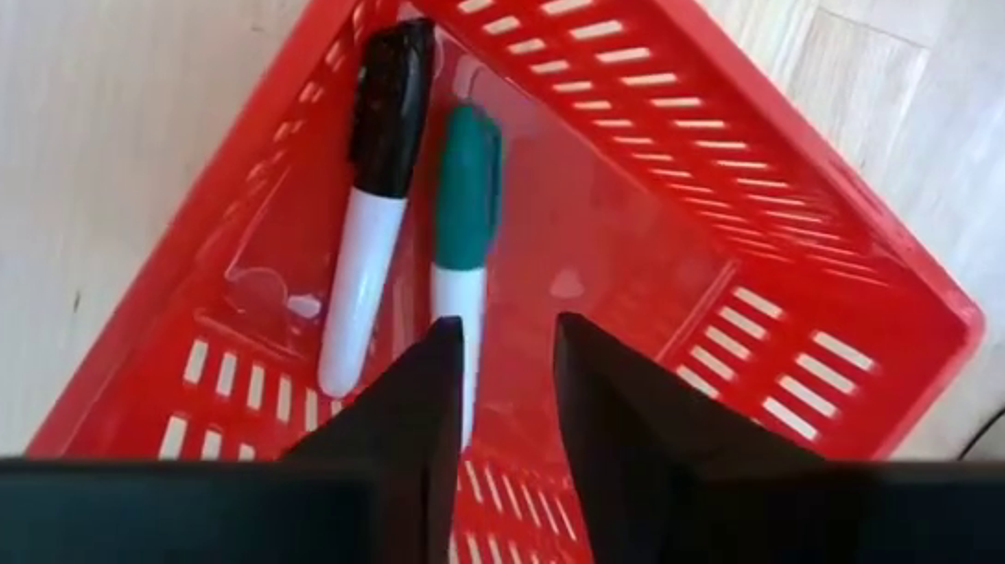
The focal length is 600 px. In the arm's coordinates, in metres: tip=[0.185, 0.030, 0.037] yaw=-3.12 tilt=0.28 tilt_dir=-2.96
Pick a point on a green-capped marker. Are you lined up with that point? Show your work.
Green-capped marker: pixel (460, 251)
Going straight down, the gripper lands at: (452, 270)
Error right in the image ≈ 0.002 m
Error up in the image ≈ 0.004 m
Image right, in the arm's axes = (cos(yaw), sin(yaw)) = (cos(-3.12), sin(-3.12)) = (-1.000, -0.022)
Image up, in the arm's axes = (-sin(yaw), cos(yaw)) = (0.022, -1.000)
Move = error right · image right + error up · image up = 0.002 · (-1.000, -0.022) + 0.004 · (0.022, -1.000) = (-0.002, -0.004) m
New position = tip + move = (0.185, 0.030) + (-0.002, -0.004) = (0.183, 0.026) m
Distance to move = √((-0.002)² + (-0.004)²) = 0.004 m
Lined up (within 0.02 m)? 0.004 < 0.02, so yes
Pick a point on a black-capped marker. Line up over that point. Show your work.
Black-capped marker: pixel (373, 205)
Going straight down, the gripper lands at: (452, 270)
Error right in the image ≈ -0.019 m
Error up in the image ≈ 0.017 m
Image right, in the arm's axes = (cos(yaw), sin(yaw)) = (cos(-3.12), sin(-3.12)) = (-1.000, -0.022)
Image up, in the arm's axes = (-sin(yaw), cos(yaw)) = (0.022, -1.000)
Move = error right · image right + error up · image up = -0.019 · (-1.000, -0.022) + 0.017 · (0.022, -1.000) = (0.019, -0.017) m
New position = tip + move = (0.185, 0.030) + (0.019, -0.017) = (0.204, 0.013) m
Distance to move = √(0.019² + (-0.017)²) = 0.025 m
Lined up before the move (within 0.02 m)? 0.025 ≥ 0.02, so no
